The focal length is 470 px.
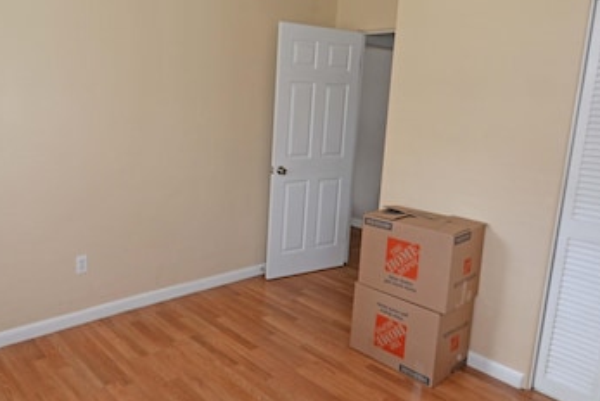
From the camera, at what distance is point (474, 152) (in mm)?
2762

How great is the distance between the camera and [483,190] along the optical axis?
276cm

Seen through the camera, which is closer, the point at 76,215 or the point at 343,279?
the point at 76,215

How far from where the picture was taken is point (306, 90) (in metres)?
3.78

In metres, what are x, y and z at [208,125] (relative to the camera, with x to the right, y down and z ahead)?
(-0.70, -0.57, 3.46)

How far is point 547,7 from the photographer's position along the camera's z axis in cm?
242

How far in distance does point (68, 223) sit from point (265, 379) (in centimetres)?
152

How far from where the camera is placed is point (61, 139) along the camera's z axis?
2.72m

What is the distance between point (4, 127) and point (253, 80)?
1.82 meters

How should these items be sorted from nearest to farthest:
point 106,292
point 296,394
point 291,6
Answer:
point 296,394 < point 106,292 < point 291,6

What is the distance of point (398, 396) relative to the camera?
8.44ft

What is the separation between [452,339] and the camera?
273 cm

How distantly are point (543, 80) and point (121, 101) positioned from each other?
245cm

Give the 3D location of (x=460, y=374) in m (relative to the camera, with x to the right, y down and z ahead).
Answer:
(0.91, 0.99, 2.85)

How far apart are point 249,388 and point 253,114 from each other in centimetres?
208

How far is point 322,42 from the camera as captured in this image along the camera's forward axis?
3.78 meters

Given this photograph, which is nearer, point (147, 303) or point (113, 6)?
point (113, 6)

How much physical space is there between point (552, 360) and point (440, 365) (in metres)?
0.58

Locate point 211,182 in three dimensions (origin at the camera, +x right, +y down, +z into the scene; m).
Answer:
(-0.69, -0.15, 3.59)

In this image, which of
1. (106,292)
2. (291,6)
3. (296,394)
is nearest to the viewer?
(296,394)

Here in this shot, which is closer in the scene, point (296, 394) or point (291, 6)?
point (296, 394)

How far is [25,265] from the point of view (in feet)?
8.92

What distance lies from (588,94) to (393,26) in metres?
1.83
